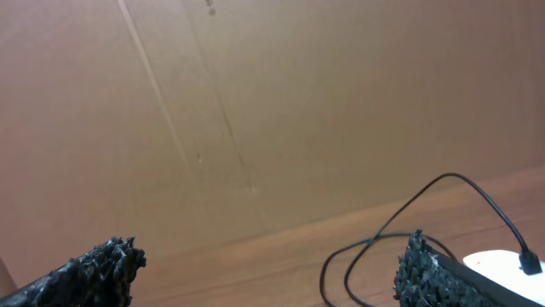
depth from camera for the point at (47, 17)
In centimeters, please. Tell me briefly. Roughly 65.5 cm.
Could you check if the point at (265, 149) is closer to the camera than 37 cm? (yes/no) No.
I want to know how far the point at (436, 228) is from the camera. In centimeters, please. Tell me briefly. Close to 47.0 cm.
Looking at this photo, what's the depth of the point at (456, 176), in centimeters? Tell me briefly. That's 57.7 cm.
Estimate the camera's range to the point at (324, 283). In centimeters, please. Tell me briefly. Estimated at 44.1 cm.
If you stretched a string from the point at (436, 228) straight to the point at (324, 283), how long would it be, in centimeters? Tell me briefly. roughly 21.6 cm
